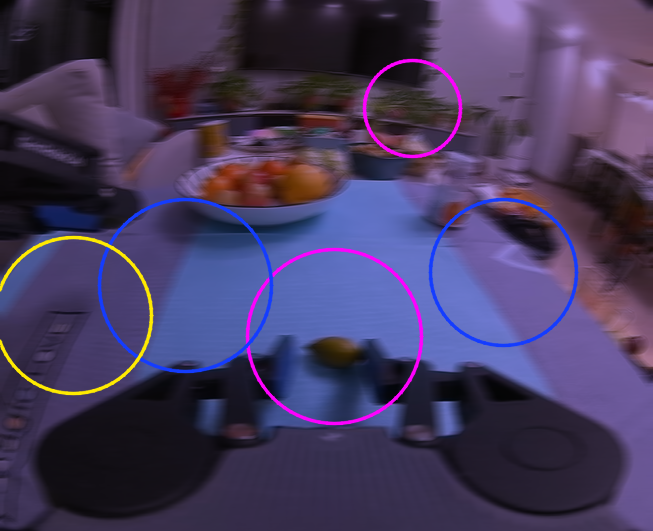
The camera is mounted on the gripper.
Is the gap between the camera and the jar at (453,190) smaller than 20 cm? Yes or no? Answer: No
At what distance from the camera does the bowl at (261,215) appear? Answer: 25.5 cm
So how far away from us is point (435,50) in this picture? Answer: 215.9 cm
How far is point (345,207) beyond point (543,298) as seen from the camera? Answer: 11.4 cm
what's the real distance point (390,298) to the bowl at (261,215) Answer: 12.9 cm
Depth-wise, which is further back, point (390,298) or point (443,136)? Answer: Point (443,136)
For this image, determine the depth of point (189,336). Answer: 17.2 cm
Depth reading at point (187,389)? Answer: 7.2 cm
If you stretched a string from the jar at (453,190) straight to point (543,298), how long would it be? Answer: 15.5 cm
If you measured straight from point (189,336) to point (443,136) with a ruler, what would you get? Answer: 291.1 cm
